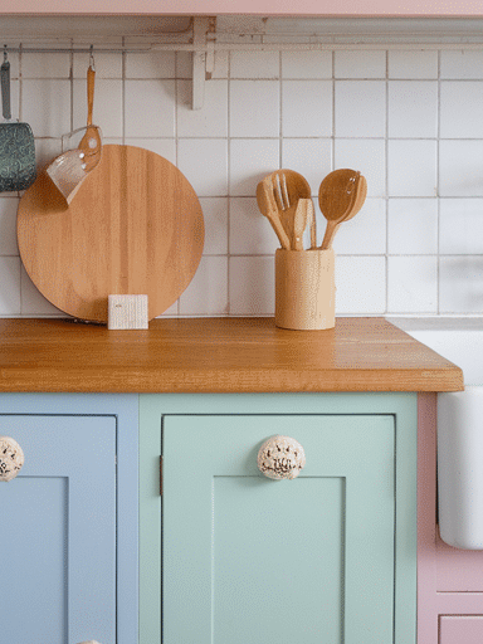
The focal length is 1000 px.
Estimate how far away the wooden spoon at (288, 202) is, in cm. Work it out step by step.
Opposite edges: (273, 171), (315, 242)
Physical size across the line of sight ≈ 16.2 cm
Apparent size = sqrt((315 - 273)^2 + (242 - 171)^2) = 82 px
Depth = focal length * physical size / apparent size = 1000 * 16.2 / 82 = 197.6 cm
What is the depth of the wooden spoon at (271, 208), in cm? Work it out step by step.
Opposite edges: (265, 176), (285, 249)
Physical size across the line of sight ≈ 14.4 cm
Apparent size = sqrt((285 - 265)^2 + (249 - 176)^2) = 76 px
Depth = focal length * physical size / apparent size = 1000 * 14.4 / 76 = 189.5 cm
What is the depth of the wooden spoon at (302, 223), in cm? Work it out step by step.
Opposite edges: (304, 197), (304, 249)
Physical size across the line of sight ≈ 9.7 cm
Apparent size = 249 - 197 = 52 px
Depth = focal length * physical size / apparent size = 1000 * 9.7 / 52 = 186.5 cm
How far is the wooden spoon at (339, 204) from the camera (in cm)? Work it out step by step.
Opposite edges: (324, 177), (329, 247)
Physical size across the line of sight ≈ 13.2 cm
Apparent size = sqrt((329 - 324)^2 + (247 - 177)^2) = 70 px
Depth = focal length * physical size / apparent size = 1000 * 13.2 / 70 = 188.6 cm
